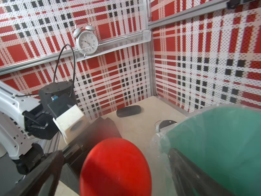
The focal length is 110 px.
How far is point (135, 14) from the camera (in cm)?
67.8
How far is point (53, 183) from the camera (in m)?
0.083
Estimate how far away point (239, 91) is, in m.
0.401
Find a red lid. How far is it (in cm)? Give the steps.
Position in the image: (114, 167)
Edge pixels: (82, 166), (149, 166)
Size in pixels = 149 − 82 = 67 px
Real size ≈ 5.7 cm
Distance from the camera = focal length × real size ÷ size in pixels = 110 × 5.7 ÷ 67 = 9.4 cm
